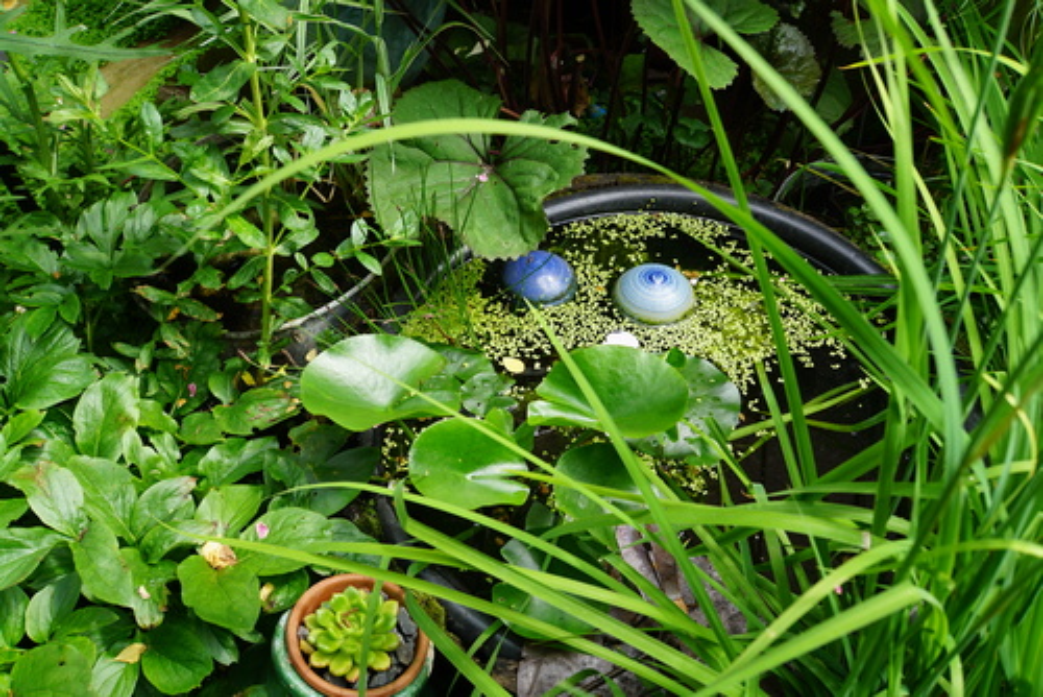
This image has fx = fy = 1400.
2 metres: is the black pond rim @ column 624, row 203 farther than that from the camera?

Nope.

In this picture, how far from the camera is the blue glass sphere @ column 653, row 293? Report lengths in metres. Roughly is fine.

Around 1.4 metres.

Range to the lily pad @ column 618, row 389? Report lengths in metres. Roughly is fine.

Around 1.1 metres.

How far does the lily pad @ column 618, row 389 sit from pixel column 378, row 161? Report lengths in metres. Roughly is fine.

Around 0.4 metres.

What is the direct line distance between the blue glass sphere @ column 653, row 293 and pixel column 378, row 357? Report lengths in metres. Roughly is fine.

Around 0.4 metres.

